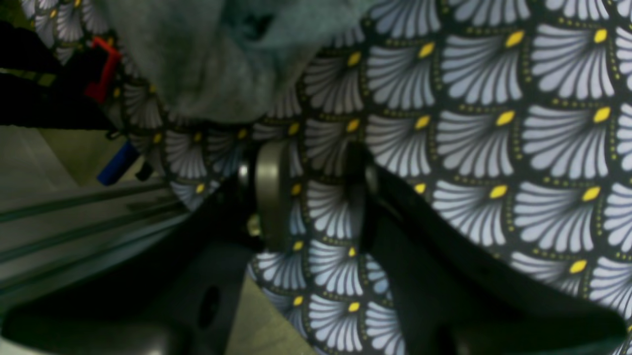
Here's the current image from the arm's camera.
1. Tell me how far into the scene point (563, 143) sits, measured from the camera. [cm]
Close to 9.5 centimetres.
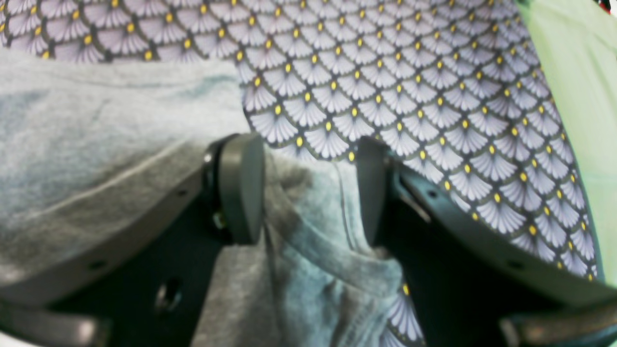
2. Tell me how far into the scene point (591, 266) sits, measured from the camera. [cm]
Close to 19.3 centimetres.
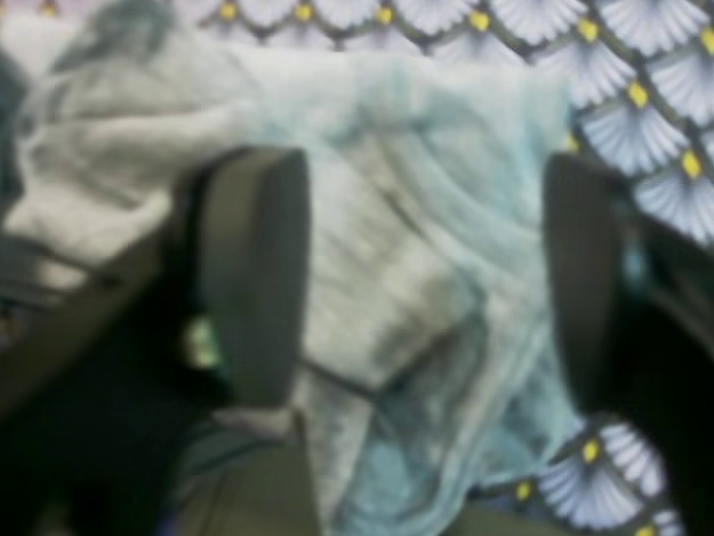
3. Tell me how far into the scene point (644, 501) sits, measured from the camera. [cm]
Close to 18.8 centimetres.
